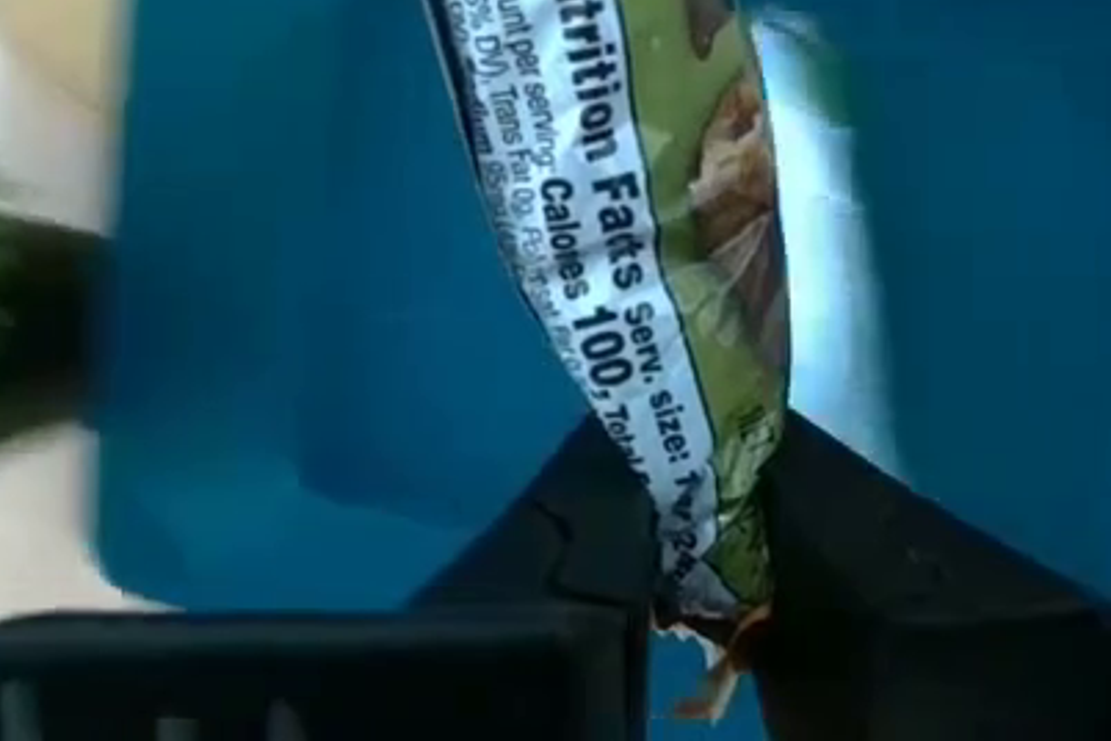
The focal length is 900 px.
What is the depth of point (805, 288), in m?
0.233
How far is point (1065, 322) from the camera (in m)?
0.212
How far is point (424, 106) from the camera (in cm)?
27.1
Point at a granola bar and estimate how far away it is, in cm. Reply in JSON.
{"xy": [628, 161], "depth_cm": 6.9}
